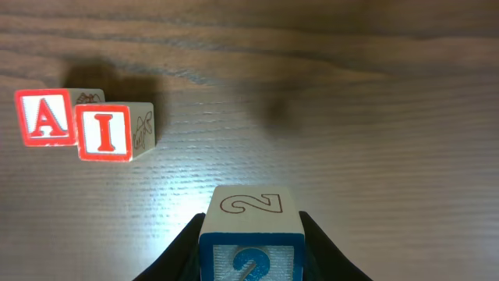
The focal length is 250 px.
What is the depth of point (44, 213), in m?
0.175
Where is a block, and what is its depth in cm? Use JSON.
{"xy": [252, 235], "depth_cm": 7.1}
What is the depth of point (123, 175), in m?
0.167
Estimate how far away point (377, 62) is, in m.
0.146
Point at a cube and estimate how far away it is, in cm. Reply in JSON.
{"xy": [115, 125], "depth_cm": 12.9}
